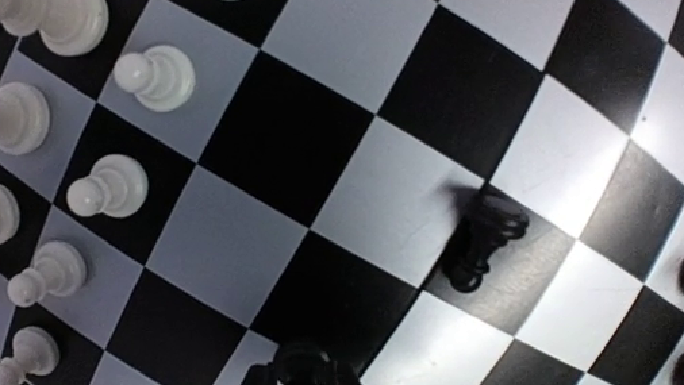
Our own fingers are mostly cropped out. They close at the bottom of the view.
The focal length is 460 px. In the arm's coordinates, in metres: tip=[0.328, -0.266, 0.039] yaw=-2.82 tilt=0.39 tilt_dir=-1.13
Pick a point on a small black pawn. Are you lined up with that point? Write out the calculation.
Small black pawn: at (498, 222)
Spot straight below the gripper: (302, 382)
Gap right in the picture ≈ 0.044 m
Gap up in the picture ≈ 0.035 m
Picture right, in the arm's axes = (cos(yaw), sin(yaw)) = (cos(-2.82), sin(-2.82)) = (-0.949, -0.316)
Picture up, in the arm's axes = (-sin(yaw), cos(yaw)) = (0.316, -0.949)
Move = gap right × picture right + gap up × picture up = 0.044 × (-0.949, -0.316) + 0.035 × (0.316, -0.949) = (-0.031, -0.047) m
New position = tip + move = (0.328, -0.266) + (-0.031, -0.047) = (0.297, -0.313) m
Distance to move = √((-0.031)² + (-0.047)²) = 0.056 m
Lined up (within 0.02 m)? 0.056 ≥ 0.02, so no
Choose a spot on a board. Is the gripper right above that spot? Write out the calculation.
Board: at (488, 10)
Spot straight below the gripper: (302, 382)
Gap right in the picture ≈ 0.046 m
Gap up in the picture ≈ 0.085 m
Picture right, in the arm's axes = (cos(yaw), sin(yaw)) = (cos(-2.82), sin(-2.82)) = (-0.949, -0.316)
Picture up, in the arm's axes = (-sin(yaw), cos(yaw)) = (0.316, -0.949)
Move = gap right × picture right + gap up × picture up = 0.046 × (-0.949, -0.316) + 0.085 × (0.316, -0.949) = (-0.017, -0.095) m
New position = tip + move = (0.328, -0.266) + (-0.017, -0.095) = (0.311, -0.361) m
Distance to move = √((-0.017)² + (-0.095)²) = 0.097 m
Lined up (within 0.02 m)? 0.097 ≥ 0.02, so no
